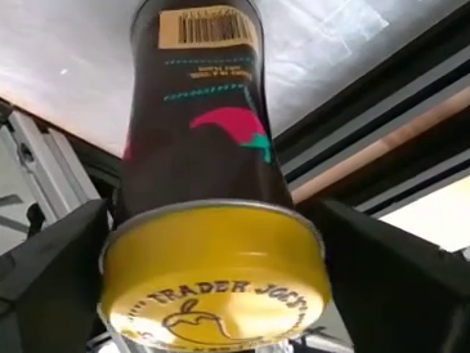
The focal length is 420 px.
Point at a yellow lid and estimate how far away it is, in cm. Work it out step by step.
Position in the image: (215, 280)
Edges: (104, 276), (326, 276)
Size in the image = 326 - 104 = 222 px
True size ≈ 4.5 cm
Distance from the camera = focal length · true size / size in the image = 420 · 4.5 / 222 = 8.5 cm
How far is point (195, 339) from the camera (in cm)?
9.5
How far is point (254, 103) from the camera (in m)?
0.108
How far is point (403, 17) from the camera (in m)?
0.158
